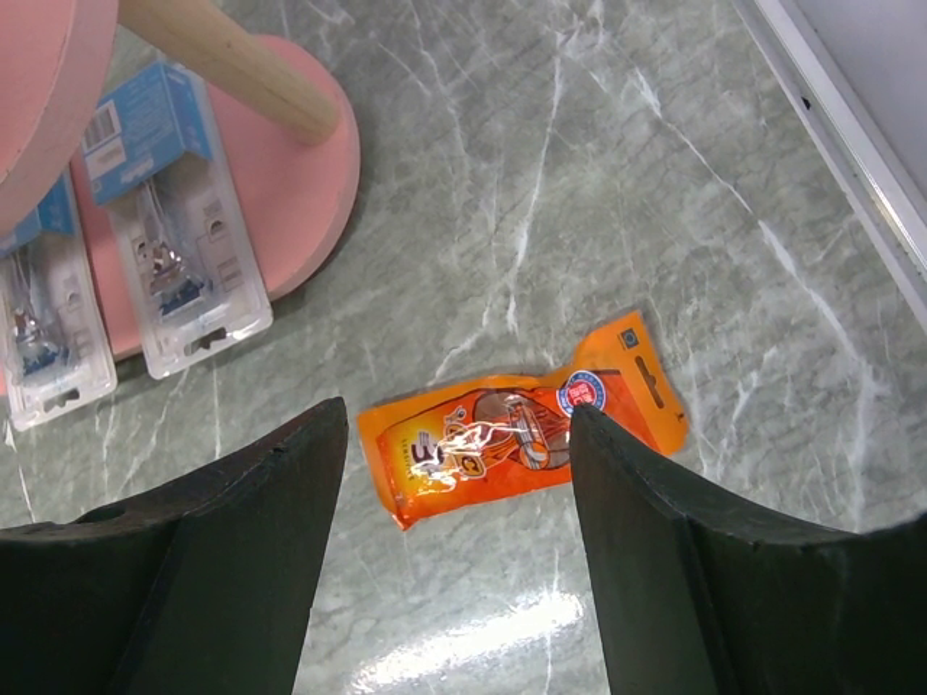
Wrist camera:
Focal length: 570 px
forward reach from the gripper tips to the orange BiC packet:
0.077 metres.
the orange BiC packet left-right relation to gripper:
Right.
